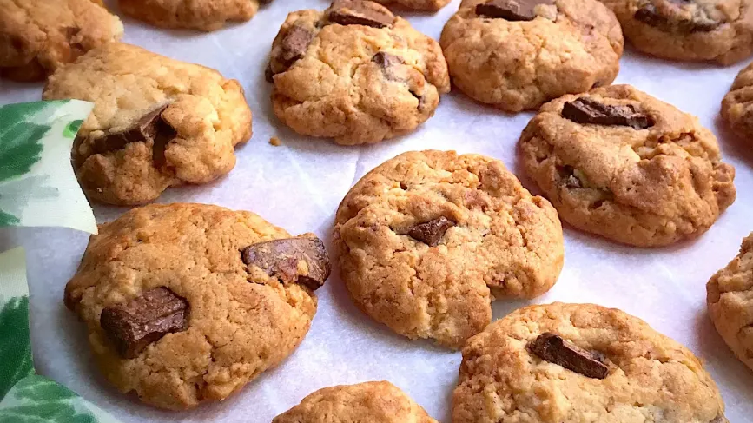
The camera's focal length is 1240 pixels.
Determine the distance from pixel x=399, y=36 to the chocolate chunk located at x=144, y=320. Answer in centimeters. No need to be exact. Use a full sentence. In the real scene, pixel x=399, y=36 and the chocolate chunk located at x=144, y=320 are separated by 11 centimetres, point to point.
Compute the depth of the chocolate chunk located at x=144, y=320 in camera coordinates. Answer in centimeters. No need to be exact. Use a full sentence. From where the picture was taken, the chocolate chunk located at x=144, y=320 is about 25 centimetres away.
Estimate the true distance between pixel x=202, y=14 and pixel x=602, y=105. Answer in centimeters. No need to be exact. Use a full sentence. The distance separating pixel x=202, y=14 and pixel x=602, y=105 is roughly 11 centimetres.
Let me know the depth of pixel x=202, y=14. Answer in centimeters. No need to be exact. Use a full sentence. The image puts pixel x=202, y=14 at a depth of 32 centimetres.
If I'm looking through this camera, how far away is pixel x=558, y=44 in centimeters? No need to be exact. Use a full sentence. From the viewpoint of this photo, pixel x=558, y=44 is 32 centimetres away.
